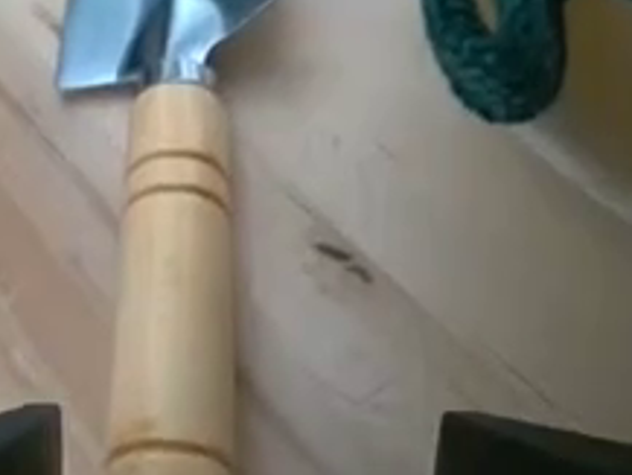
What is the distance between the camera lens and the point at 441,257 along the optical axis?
0.494 feet

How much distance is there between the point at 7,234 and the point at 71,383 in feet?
0.11

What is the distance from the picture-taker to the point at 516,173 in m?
0.16

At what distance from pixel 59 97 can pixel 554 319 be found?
9.6 centimetres

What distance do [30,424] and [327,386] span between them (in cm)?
5.6

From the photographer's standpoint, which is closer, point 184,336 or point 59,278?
point 184,336

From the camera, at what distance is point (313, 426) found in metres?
0.14

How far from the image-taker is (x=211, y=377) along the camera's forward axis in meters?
0.12

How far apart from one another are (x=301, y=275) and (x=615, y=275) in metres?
0.05

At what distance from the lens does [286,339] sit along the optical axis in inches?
5.73

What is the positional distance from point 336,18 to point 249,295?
0.191ft

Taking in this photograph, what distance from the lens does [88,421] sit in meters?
0.14

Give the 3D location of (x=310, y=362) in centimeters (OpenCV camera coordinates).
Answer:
(-0.1, 1.9, 14.3)

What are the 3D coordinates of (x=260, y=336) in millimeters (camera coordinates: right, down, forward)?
(-9, 15, 146)

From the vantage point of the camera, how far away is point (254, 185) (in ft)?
0.53

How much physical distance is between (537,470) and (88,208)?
9.7 cm

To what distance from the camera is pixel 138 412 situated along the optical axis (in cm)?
11.7

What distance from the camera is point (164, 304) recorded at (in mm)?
128

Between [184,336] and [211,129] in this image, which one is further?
[211,129]

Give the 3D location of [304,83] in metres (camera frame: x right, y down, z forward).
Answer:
(-0.003, -0.027, 0.171)
